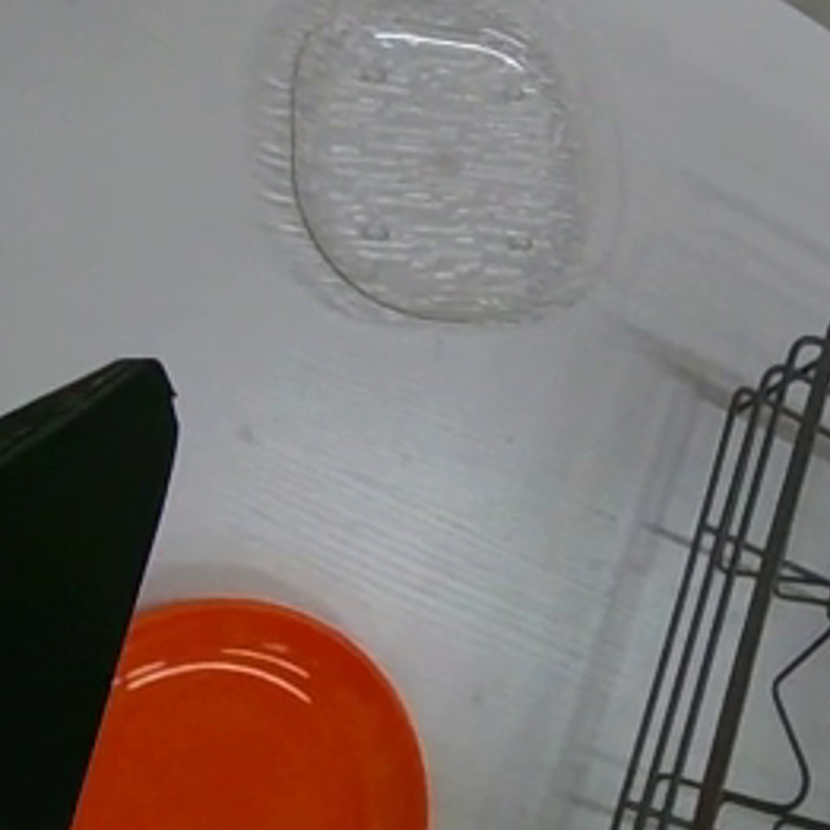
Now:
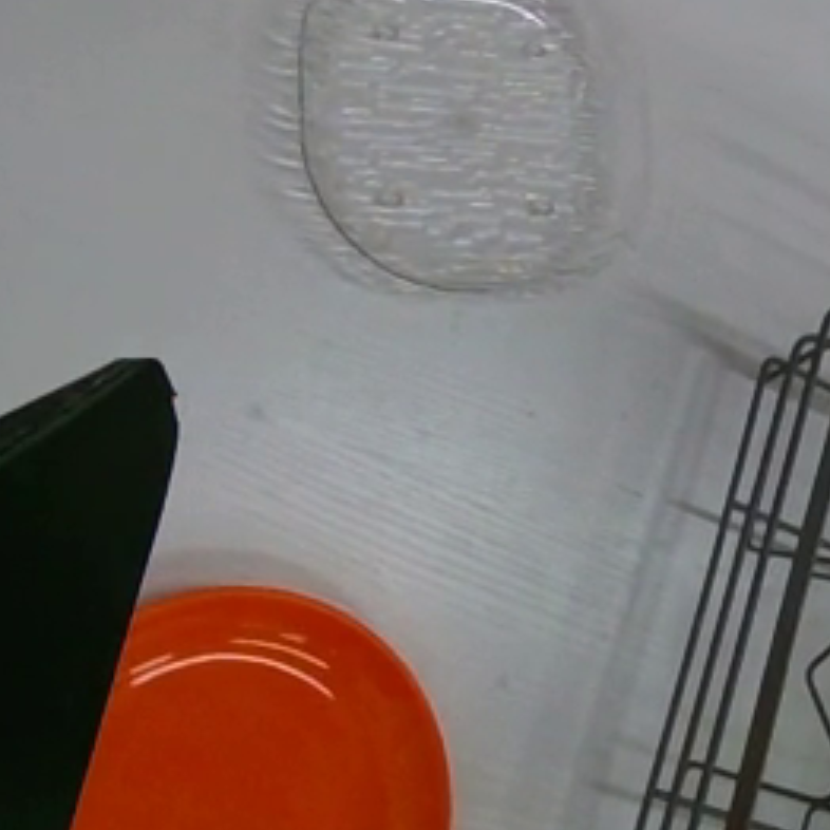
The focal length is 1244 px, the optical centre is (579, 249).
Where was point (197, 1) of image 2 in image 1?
[197, 45]
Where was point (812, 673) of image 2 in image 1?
[777, 688]
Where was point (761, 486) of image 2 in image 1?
[730, 510]
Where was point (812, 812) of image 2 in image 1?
[779, 826]
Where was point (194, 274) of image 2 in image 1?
[190, 301]
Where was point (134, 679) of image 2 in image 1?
[130, 684]
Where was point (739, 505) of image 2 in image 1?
[710, 528]
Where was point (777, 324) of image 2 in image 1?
[748, 356]
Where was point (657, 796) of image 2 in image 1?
[628, 808]
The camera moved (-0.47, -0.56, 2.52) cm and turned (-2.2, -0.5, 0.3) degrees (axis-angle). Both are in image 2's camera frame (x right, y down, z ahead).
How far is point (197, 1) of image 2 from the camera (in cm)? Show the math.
In image 1: (197, 45)
Lens distortion: small
Corrected for the turn = (197, 45) rotated by (2.2, 0.5, -0.3) degrees = (205, -2)
Shift in x = 205 - 197 = 8 px, too small to triangulate
Estimated depth ~ 44.6 cm
